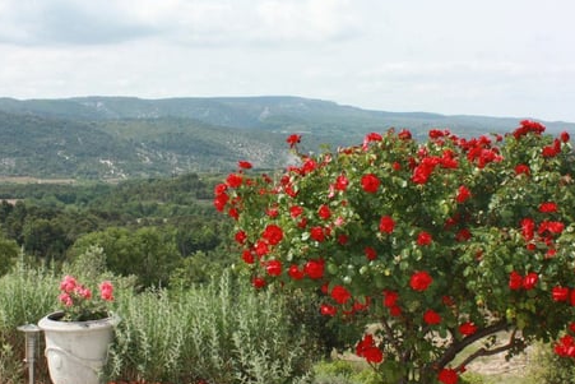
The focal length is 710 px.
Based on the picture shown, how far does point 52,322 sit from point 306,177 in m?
2.08

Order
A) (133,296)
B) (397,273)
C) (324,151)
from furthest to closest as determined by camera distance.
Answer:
(133,296)
(324,151)
(397,273)

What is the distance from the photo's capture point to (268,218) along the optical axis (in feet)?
15.9

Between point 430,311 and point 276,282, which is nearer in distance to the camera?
point 430,311

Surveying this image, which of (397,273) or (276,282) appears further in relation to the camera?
(276,282)

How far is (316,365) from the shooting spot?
6047mm

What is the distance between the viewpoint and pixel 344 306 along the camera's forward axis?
472 centimetres

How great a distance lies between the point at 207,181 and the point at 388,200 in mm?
75707

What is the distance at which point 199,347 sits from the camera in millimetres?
5385

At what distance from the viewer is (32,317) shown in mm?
5773

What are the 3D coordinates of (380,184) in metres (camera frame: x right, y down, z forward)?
(0.57, -0.05, 4.38)

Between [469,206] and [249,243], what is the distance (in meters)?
1.54

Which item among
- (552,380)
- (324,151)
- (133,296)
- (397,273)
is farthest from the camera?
(552,380)

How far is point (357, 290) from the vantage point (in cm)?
420

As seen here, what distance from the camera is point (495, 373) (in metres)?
14.5

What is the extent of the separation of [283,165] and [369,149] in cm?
82

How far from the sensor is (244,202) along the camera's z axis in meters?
5.26

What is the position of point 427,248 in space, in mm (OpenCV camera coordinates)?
(793, 317, 4073)

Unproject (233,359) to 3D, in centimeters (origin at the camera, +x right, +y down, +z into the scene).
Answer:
(-41, 127, 545)

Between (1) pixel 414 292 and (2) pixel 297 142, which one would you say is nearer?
(1) pixel 414 292

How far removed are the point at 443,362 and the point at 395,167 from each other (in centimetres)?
136

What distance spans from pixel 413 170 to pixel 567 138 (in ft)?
3.71

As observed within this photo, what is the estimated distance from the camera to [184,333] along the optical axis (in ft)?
17.7
